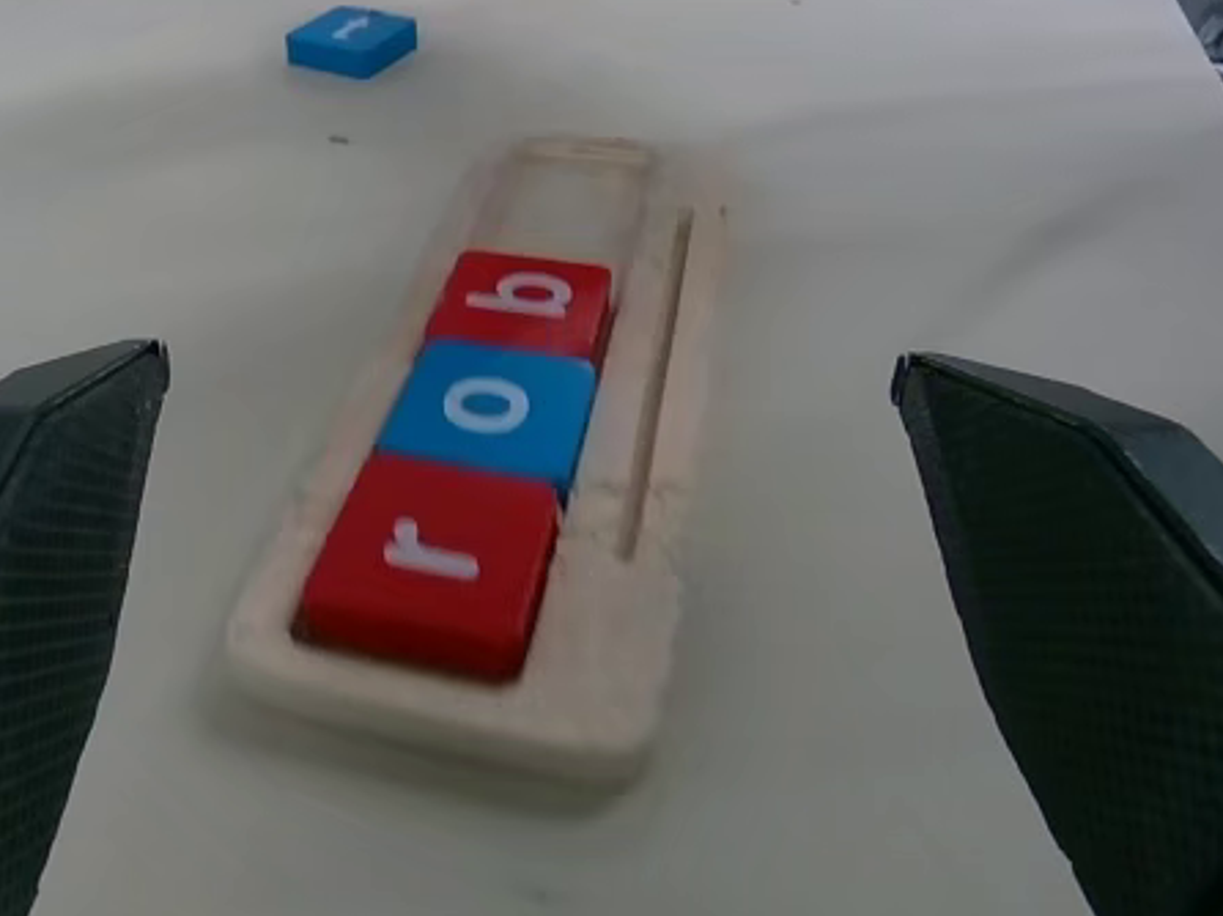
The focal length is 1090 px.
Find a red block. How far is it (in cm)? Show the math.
Location: (431, 566)
Opposite edges: (325, 543), (541, 586)
Size in the image = sqrt((541 - 325)**2 + (586 - 543)**2) = 220 px
Physical size ~ 3.2 cm
Depth = focal length * physical size / size in the image = 1090 * 3.2 / 220 = 15.9 cm
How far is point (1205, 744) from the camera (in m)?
0.063
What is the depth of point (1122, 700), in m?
0.069
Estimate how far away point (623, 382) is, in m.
0.204
